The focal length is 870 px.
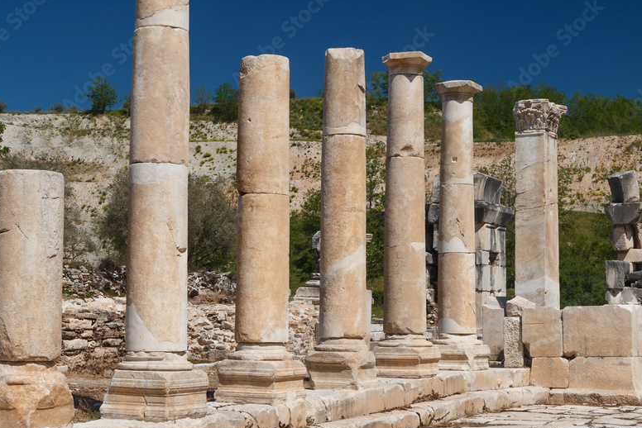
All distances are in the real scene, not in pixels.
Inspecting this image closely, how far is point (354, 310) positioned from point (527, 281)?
5273mm

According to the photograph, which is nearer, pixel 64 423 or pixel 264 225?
pixel 64 423

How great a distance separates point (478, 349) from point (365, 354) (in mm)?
3497

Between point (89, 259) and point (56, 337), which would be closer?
point (56, 337)

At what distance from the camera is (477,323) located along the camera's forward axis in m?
21.0

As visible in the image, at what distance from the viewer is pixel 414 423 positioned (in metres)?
9.65

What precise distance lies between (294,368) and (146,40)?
3486 mm

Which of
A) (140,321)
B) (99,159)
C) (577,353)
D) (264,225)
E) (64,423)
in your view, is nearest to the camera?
(64,423)

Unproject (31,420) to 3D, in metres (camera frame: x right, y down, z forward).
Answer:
(-1.93, 1.38, 5.85)

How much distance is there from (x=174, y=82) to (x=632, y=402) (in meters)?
8.19

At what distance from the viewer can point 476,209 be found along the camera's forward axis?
21780 mm

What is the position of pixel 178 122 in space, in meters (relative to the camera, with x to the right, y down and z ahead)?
(-1.26, -0.80, 7.66)

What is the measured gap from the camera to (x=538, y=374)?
13.2m

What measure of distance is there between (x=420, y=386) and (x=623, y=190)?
1731 cm

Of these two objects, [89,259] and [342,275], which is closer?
[342,275]

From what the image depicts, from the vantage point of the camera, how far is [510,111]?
234ft

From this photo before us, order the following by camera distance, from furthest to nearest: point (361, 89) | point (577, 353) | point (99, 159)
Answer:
1. point (99, 159)
2. point (577, 353)
3. point (361, 89)

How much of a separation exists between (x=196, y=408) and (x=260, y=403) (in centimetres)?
110

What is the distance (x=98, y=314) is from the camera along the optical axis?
17260mm

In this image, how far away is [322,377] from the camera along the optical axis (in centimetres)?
997

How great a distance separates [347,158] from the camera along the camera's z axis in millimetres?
10437

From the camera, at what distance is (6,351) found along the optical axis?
238 inches

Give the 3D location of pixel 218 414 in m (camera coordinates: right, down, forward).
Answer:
(-0.88, 1.72, 7.49)
